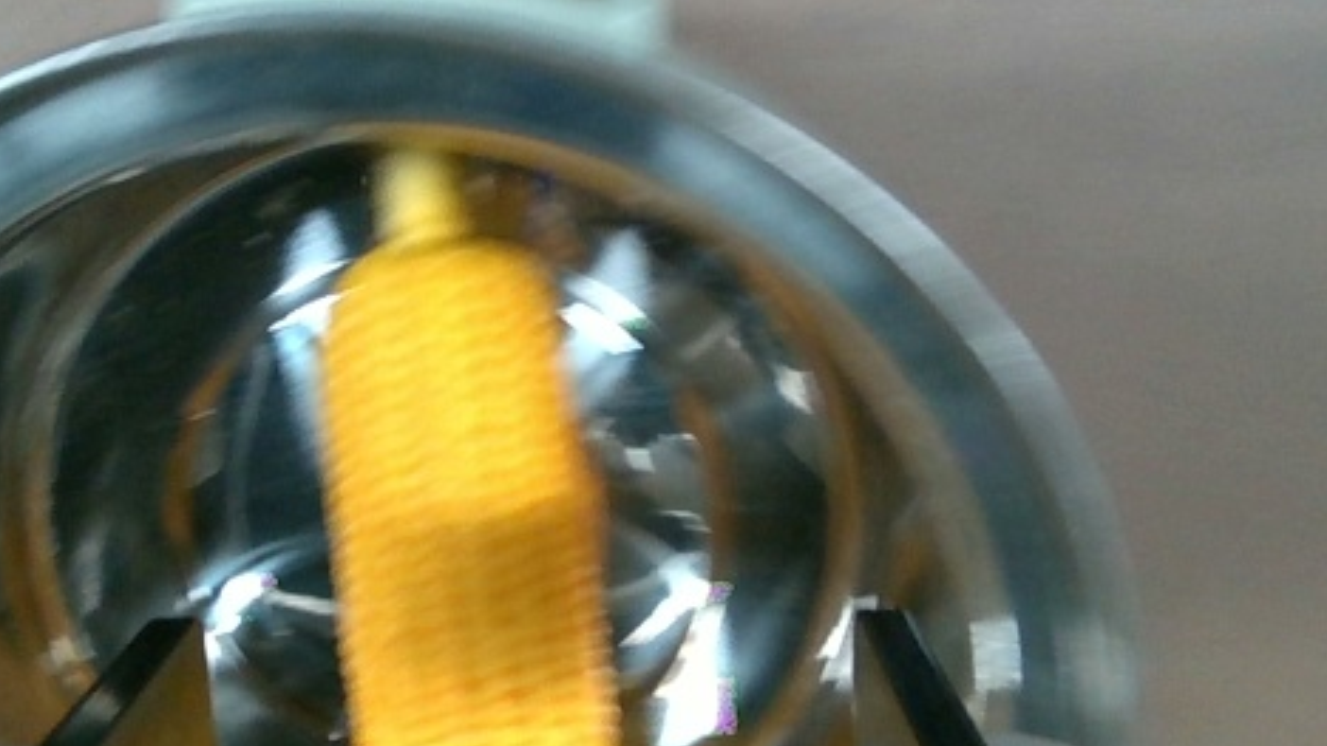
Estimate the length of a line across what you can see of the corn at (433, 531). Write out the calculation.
Actual size ≈ 4.6 cm
Edges: (332, 539), (601, 520)
Size in the image = √((601 - 332)² + (539 - 520)²) = 270 px
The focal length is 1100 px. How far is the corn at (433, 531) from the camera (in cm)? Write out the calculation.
Distance from the camera = focal length · actual size / size in the image = 1100 · 4.6 / 270 = 18.7 cm
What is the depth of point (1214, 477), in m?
0.294
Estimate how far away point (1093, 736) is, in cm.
18.5
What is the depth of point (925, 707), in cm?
12.1
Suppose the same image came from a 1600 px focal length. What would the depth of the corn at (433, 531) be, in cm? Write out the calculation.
Distance from the camera = focal length · actual size / size in the image = 1600 · 4.6 / 270 = 27.3 cm
